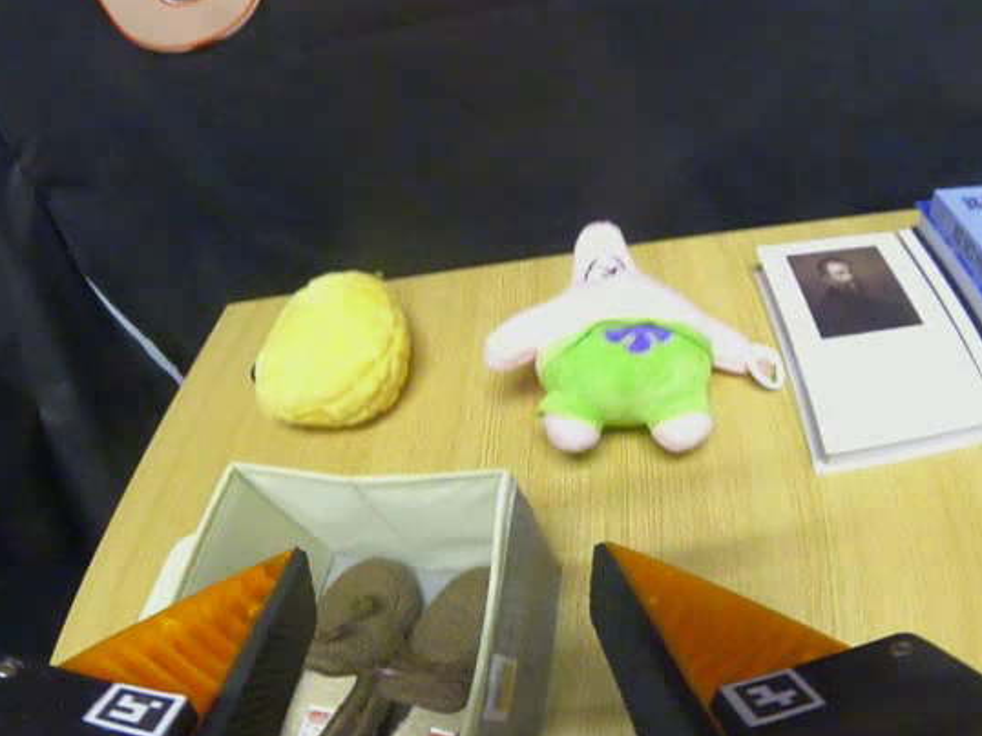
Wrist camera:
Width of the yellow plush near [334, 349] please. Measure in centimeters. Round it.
Approx. 14 cm.
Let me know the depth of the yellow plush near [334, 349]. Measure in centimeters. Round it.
Approx. 52 cm.
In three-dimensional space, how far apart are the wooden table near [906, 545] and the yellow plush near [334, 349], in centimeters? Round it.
Approx. 50 cm.
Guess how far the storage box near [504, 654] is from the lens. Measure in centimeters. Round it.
Approx. 24 cm.
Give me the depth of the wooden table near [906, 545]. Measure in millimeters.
Approx. 308 mm.
